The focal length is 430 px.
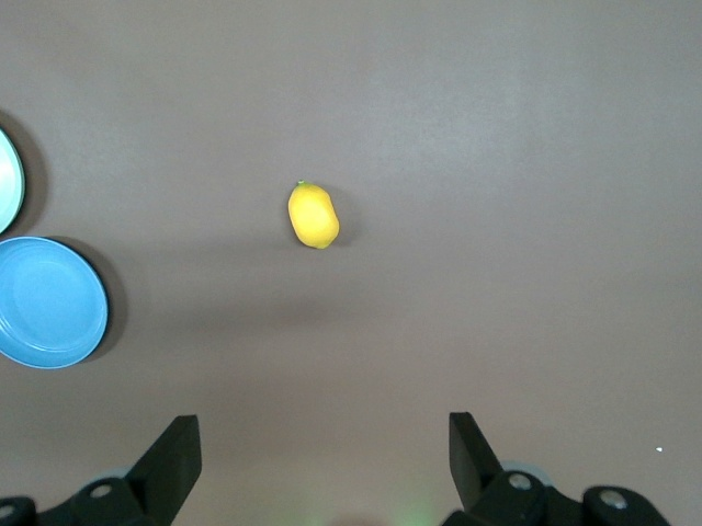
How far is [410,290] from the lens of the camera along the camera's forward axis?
0.608m

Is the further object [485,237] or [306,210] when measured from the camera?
[485,237]

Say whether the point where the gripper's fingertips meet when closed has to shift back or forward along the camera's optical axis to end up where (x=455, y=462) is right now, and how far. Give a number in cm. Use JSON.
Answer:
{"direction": "back", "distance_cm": 2.2}

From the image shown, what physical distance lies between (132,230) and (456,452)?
0.595 meters

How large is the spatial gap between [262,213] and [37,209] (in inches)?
12.86

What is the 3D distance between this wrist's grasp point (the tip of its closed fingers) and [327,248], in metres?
0.446

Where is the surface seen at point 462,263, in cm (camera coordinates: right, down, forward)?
(15.3, -0.2, 59.8)

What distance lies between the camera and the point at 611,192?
571mm

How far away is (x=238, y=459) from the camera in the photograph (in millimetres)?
669

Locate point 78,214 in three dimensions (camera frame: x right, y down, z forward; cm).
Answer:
(-39.5, -7.3, 60.3)

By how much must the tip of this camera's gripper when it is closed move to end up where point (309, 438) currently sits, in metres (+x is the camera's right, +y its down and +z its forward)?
(-0.057, 0.211, 0.494)

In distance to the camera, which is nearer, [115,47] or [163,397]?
[115,47]

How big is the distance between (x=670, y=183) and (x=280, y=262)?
54.4 centimetres

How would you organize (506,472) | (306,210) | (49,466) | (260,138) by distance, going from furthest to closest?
(49,466) → (260,138) → (306,210) → (506,472)

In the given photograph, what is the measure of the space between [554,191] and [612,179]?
0.078m

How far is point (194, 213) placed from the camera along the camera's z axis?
59.8 cm

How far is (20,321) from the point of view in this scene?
62.3 cm

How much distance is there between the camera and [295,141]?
574mm

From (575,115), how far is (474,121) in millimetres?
132

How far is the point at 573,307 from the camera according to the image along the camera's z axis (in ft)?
1.980

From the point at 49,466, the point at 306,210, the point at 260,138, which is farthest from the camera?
the point at 49,466

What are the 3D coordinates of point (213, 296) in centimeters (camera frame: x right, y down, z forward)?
(-20.5, 4.6, 62.0)

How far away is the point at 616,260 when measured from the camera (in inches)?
23.16

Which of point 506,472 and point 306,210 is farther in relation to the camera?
point 306,210

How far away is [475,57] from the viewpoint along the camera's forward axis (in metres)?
0.545

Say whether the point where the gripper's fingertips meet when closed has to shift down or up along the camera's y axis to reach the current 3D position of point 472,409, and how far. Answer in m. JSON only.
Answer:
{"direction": "down", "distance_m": 0.159}

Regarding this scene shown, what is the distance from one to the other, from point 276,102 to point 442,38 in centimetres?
23.0
